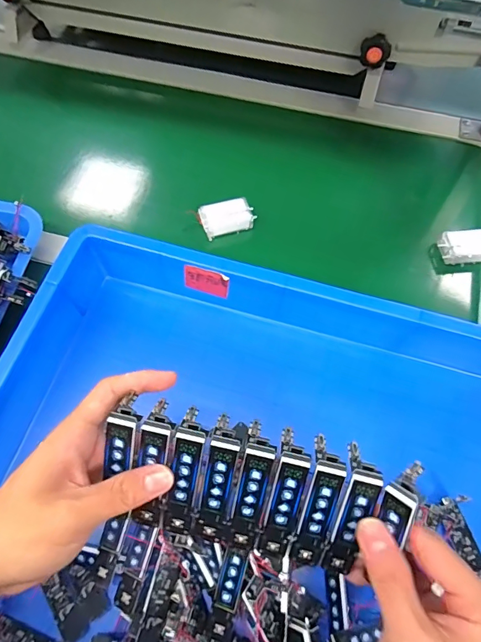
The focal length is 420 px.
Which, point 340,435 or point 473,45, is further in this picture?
point 473,45

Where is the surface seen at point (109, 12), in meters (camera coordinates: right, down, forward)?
(-0.206, -0.484, 0.659)

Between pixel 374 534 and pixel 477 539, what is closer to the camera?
pixel 374 534

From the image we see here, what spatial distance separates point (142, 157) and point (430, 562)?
0.939 m

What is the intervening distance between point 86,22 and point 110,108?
166mm

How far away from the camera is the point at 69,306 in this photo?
1.348ft

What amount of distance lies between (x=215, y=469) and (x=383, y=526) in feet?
0.321

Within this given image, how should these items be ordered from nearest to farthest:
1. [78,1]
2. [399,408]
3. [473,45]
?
[399,408]
[473,45]
[78,1]

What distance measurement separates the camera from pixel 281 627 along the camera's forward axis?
306 mm

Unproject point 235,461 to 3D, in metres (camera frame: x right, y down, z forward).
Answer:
(-0.003, 0.081, 0.242)

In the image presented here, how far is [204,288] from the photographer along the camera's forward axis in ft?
1.372

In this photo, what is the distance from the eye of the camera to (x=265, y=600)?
0.308m

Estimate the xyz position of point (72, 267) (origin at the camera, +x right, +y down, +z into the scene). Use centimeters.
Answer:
(-16.0, -5.1, 40.0)

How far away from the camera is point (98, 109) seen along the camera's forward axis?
0.860 meters

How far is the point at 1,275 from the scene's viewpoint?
407 millimetres

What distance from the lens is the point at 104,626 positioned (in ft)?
1.067

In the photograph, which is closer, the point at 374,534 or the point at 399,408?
the point at 374,534

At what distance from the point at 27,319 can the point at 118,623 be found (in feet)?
0.830

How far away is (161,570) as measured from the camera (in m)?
0.313

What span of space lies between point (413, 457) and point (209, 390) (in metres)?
0.208

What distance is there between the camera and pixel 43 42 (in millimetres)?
677

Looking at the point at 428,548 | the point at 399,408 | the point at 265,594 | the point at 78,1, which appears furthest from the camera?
the point at 78,1

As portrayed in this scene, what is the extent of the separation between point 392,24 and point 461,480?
1.717 feet
